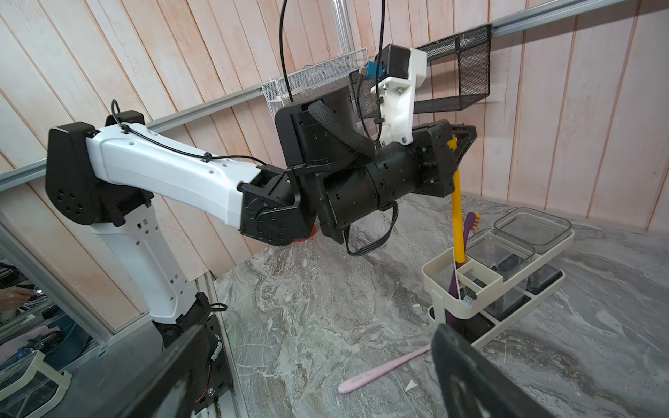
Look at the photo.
Question: whether the spot at pixel (568, 258) is farther from the viewer than the spot at pixel (495, 98)
Answer: Nope

Question: How far into the scene is the spot at pixel (224, 128), counting from the camera? Roughly is fine. Spell it out.
Answer: Seventy-one centimetres

Question: I want to know how far the spot at pixel (375, 362) is from the camera. Roughly is fine. Spell it out.
Answer: Thirty-nine centimetres

Question: From this vantage point, how far off is the spot at pixel (143, 244)? Roughly is fine. Spell it out.
Answer: Thirty-four centimetres

Question: At what distance from the camera does the spot at pixel (453, 300) appear? Roughly is fine. Spell it out.
Answer: Thirty-two centimetres

Question: Judging from the image, how far is the spot at pixel (453, 300) from the spot at pixel (568, 258)? Roughly is fine. Spell it out.
Answer: Thirty centimetres

Question: Tell me how far into the scene the spot at pixel (151, 214) sits, measured from the camera. Roughly is fine. Spell it out.
Answer: Thirty-five centimetres

Question: How much distance lies between the spot at pixel (495, 98) and the spot at pixel (224, 128), point to point? Roughly is fine. Spell it out.
Answer: Seventy-four centimetres

